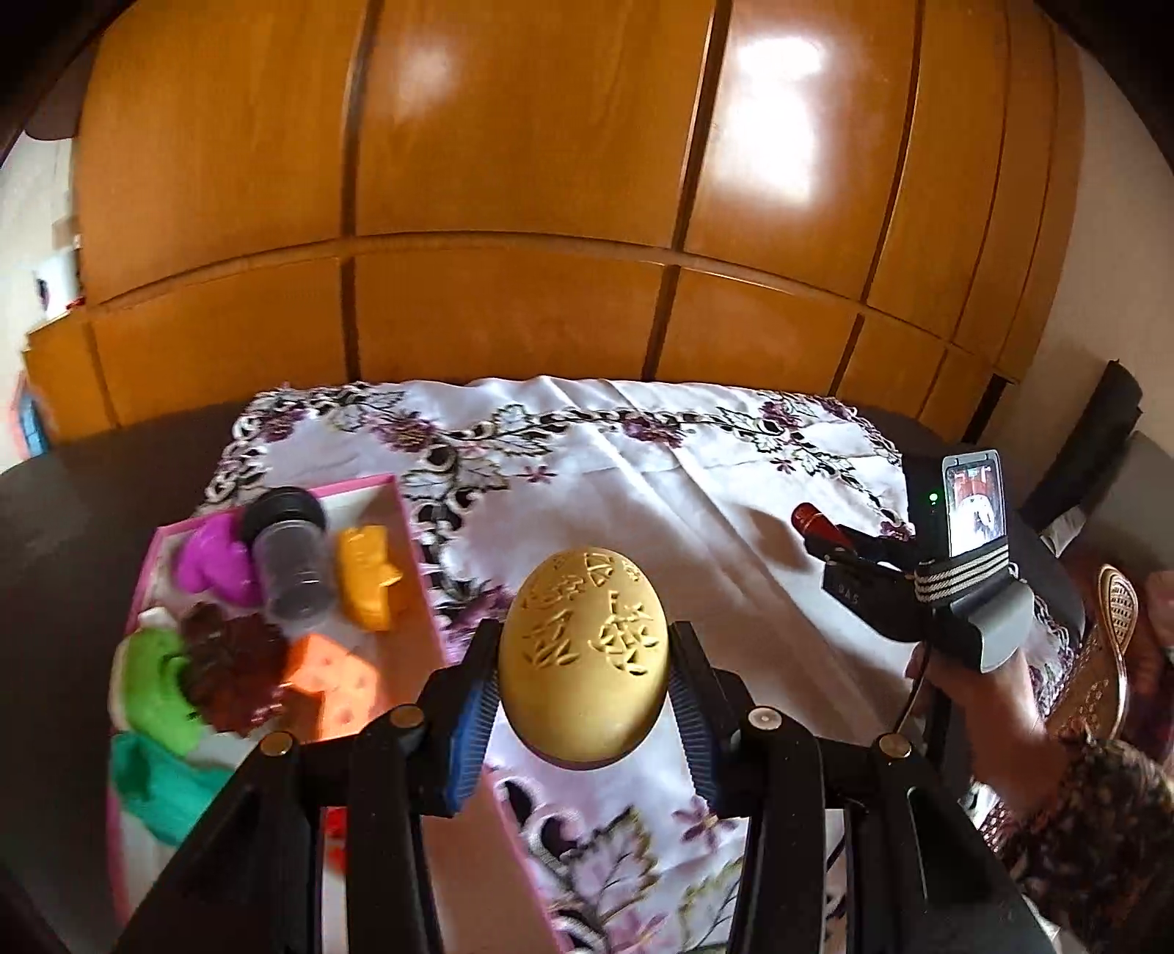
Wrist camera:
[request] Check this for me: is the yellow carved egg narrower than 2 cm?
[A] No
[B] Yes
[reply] [A] No
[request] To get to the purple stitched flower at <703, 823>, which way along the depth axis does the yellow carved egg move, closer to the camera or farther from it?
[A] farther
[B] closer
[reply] [A] farther
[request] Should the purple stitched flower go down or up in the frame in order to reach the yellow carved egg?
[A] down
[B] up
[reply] [B] up
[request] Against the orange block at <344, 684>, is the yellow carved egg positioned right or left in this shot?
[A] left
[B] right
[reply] [B] right
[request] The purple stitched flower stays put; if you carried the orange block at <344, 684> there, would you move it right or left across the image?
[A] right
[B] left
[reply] [A] right
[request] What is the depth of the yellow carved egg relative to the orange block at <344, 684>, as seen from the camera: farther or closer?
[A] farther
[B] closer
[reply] [B] closer
